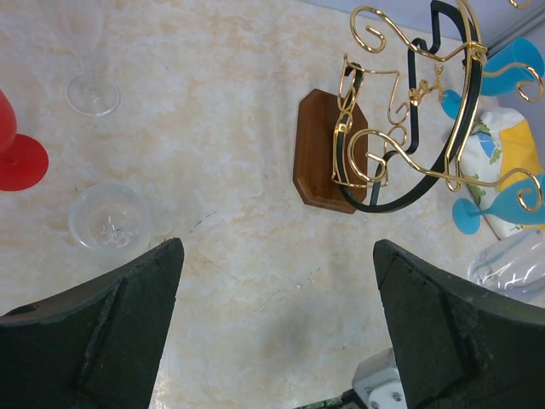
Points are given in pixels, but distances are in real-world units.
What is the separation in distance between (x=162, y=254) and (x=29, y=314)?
0.057 meters

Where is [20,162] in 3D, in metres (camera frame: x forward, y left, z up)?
(0.406, 0.317, 0.053)

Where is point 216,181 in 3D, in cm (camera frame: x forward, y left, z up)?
(49.6, 8.9, 3.4)

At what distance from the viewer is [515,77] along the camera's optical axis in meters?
0.588

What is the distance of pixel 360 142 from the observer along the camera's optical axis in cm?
59.4

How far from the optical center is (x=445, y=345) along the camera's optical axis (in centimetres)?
8.5

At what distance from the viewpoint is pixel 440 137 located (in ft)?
2.287

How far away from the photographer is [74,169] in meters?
0.430

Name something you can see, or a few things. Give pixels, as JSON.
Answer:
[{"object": "red glass", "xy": [16, 158]}]

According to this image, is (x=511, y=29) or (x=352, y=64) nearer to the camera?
(x=352, y=64)

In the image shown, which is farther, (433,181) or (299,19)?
(299,19)

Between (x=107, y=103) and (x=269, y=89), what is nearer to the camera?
(x=107, y=103)

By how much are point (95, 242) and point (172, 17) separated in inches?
14.73

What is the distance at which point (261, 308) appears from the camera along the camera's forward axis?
1.564 ft

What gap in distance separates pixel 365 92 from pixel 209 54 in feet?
0.999

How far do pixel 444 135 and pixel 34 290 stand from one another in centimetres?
75.9

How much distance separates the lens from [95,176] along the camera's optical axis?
437 millimetres

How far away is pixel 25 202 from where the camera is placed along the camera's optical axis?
40.2 centimetres
